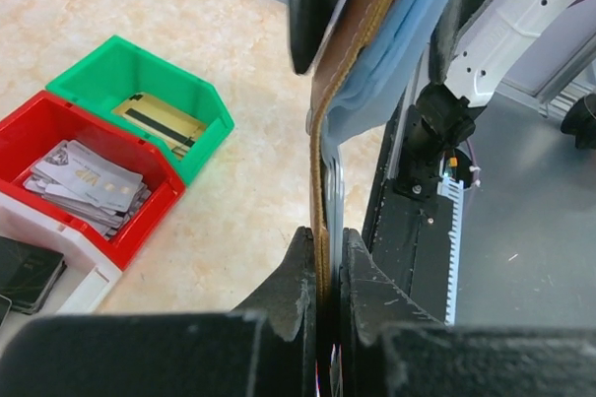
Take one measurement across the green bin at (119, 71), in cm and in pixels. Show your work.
Physical span ≈ 18.6 cm
Edges: (85, 57), (217, 147)
Span in the image = √((217 - 85)² + (147 - 57)²) = 160 px
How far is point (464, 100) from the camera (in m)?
0.565
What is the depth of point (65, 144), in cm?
49.0
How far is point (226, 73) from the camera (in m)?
0.672
